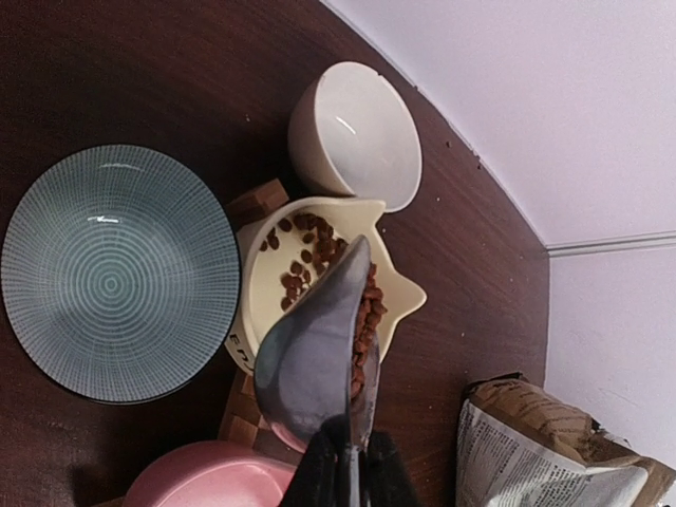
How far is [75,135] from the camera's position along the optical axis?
0.507ft

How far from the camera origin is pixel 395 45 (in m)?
0.388

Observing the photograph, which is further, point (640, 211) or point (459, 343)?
point (640, 211)

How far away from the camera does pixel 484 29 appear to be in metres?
0.339

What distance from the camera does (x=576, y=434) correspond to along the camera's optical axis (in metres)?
0.294

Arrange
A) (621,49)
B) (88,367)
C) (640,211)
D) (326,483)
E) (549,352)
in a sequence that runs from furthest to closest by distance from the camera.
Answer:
(549,352)
(640,211)
(621,49)
(88,367)
(326,483)

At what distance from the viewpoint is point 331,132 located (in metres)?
0.276

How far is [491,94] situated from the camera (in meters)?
0.440

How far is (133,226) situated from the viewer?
6.27 inches

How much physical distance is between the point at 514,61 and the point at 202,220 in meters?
0.430

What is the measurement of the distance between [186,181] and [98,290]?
0.243 ft

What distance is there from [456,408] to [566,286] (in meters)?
0.646

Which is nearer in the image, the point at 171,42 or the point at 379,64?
the point at 171,42

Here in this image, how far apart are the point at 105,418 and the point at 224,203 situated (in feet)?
0.511

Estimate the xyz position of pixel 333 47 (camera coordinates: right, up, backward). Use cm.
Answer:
(-1.5, 22.2, -31.9)

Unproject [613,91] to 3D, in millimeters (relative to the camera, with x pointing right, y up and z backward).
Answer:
(374, 243, -365)

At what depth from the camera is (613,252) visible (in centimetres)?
78.5

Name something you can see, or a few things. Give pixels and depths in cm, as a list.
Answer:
- reddish-brown kibble (305, 256): 23.2 cm
- grey metal scoop (305, 364): 9.5 cm
- cream cat-eared bowl (405, 303): 25.0 cm
